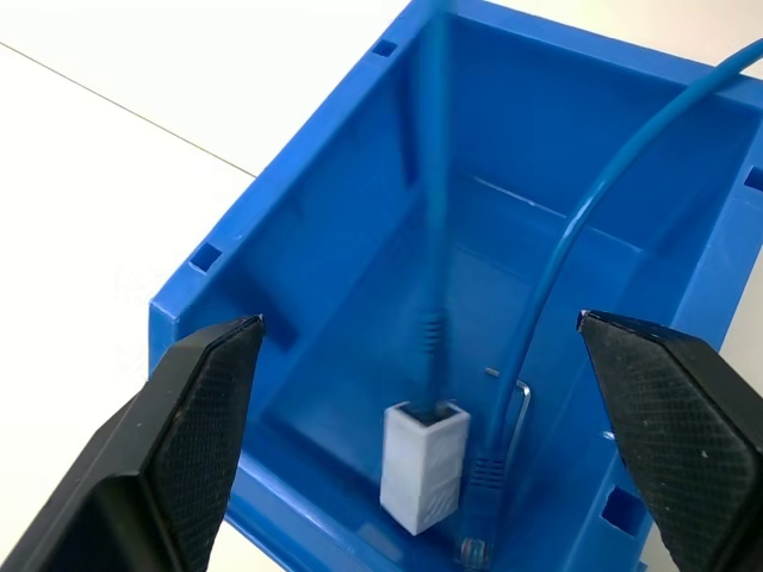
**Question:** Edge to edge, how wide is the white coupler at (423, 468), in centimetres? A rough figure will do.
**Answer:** It measures about 3 cm.

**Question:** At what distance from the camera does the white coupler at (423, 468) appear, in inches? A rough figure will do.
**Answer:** Depth: 6 in.

